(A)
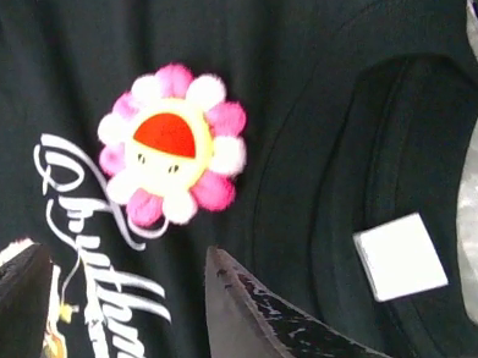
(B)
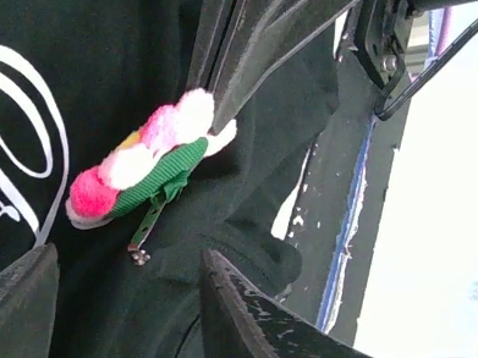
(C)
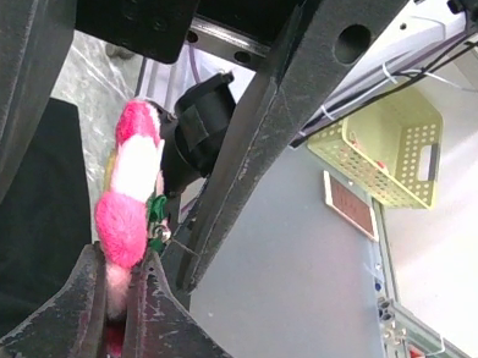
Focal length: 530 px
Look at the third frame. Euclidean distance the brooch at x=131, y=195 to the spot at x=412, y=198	96.1cm
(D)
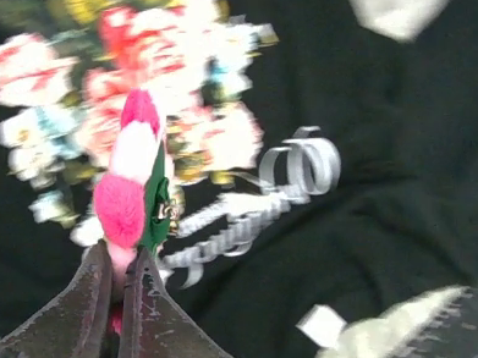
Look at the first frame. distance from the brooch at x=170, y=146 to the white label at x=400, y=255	9.8cm
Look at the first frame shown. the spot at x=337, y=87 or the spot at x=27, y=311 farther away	the spot at x=337, y=87
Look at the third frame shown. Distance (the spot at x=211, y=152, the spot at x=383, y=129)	71.4cm
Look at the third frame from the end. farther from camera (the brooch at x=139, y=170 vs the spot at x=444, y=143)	the spot at x=444, y=143
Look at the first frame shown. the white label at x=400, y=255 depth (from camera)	20.4cm
